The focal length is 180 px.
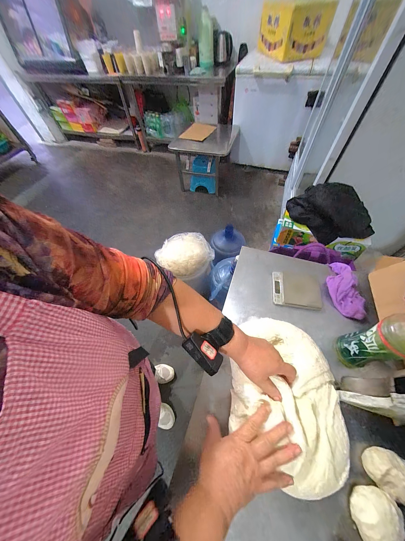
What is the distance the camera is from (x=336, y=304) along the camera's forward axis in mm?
497

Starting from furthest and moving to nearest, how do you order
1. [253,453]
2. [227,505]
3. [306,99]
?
[306,99]
[253,453]
[227,505]

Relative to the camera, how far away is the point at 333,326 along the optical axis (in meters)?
0.465

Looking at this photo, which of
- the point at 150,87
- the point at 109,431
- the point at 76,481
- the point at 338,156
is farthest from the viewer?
the point at 150,87

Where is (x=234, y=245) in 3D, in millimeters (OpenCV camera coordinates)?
(213, -165, 1210)

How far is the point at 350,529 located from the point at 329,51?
290.0 cm

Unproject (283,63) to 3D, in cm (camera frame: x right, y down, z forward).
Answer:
(75.9, -194.5, 171.5)

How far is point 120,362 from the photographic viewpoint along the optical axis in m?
0.242

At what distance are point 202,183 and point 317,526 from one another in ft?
7.450

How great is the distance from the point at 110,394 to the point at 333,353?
48.3cm

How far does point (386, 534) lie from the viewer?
0.886 ft

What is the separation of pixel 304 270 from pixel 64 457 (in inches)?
23.87

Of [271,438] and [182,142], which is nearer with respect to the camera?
[271,438]

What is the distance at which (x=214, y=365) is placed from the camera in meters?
0.298

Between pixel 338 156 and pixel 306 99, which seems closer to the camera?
pixel 338 156

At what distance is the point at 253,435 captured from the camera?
29.5cm

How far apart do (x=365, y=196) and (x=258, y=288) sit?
782mm

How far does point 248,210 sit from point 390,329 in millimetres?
1852

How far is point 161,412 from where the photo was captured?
3.231 feet

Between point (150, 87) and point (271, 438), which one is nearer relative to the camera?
point (271, 438)

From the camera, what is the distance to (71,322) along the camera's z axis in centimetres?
18.9

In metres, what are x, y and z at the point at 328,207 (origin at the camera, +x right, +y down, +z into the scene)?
(0.523, -0.261, 0.760)

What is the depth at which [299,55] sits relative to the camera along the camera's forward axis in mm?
1655
